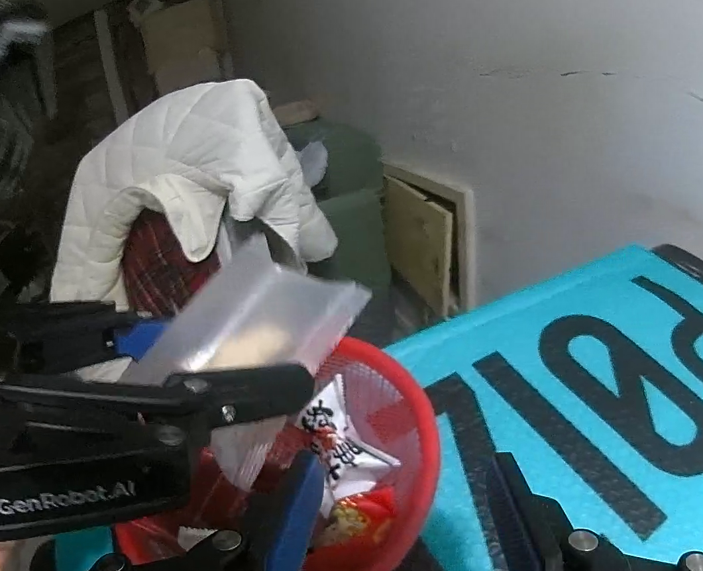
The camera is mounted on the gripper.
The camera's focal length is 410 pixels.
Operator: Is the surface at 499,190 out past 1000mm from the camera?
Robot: No
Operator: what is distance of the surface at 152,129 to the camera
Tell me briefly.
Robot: Roughly 606mm.
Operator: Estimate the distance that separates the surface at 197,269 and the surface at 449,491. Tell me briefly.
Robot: 542mm or so.
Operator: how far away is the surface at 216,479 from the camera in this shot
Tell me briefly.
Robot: 169mm.
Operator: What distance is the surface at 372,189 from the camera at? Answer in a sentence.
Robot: It's about 1064mm away.
